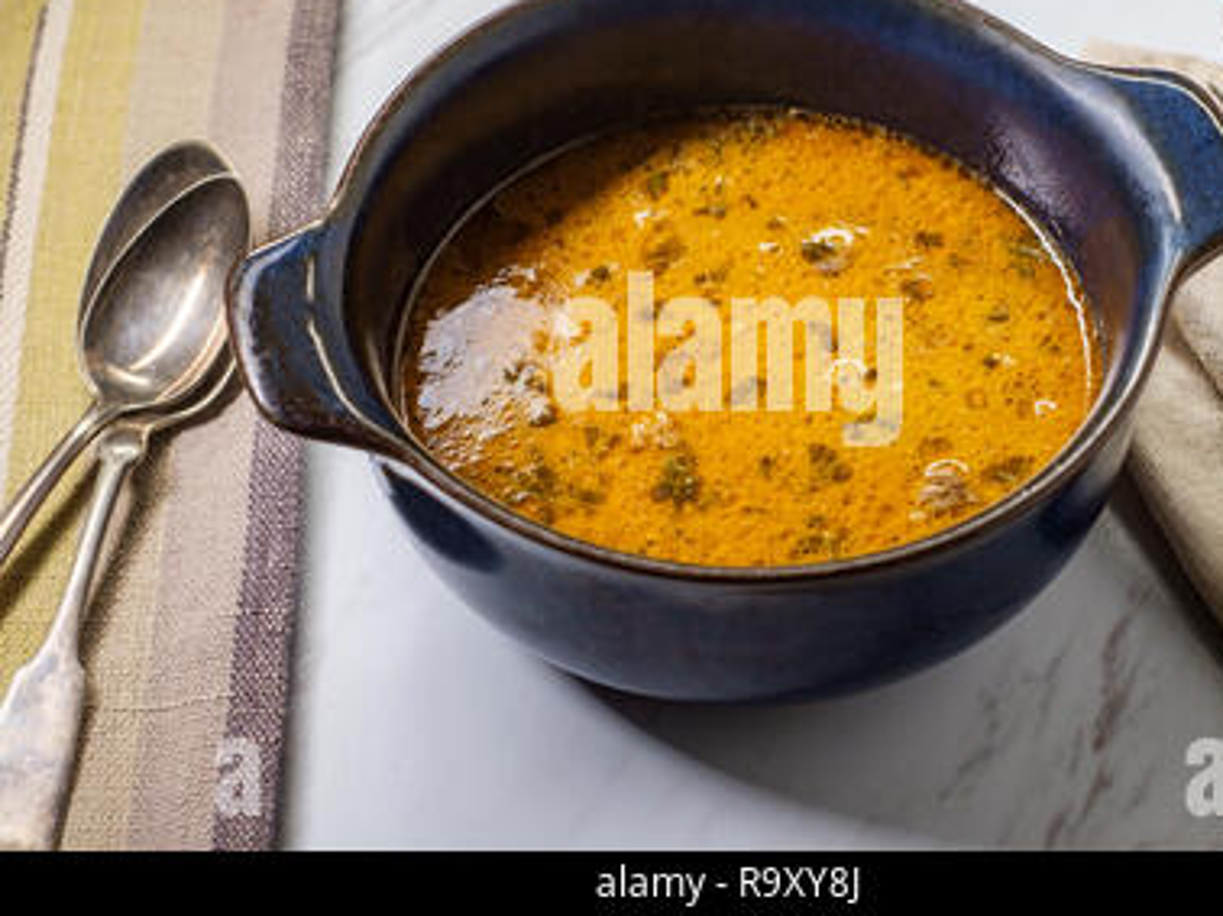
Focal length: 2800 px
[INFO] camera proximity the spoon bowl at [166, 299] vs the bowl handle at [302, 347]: bowl handle
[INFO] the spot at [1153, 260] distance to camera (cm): 50.1
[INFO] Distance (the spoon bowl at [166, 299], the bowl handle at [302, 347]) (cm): 11.8
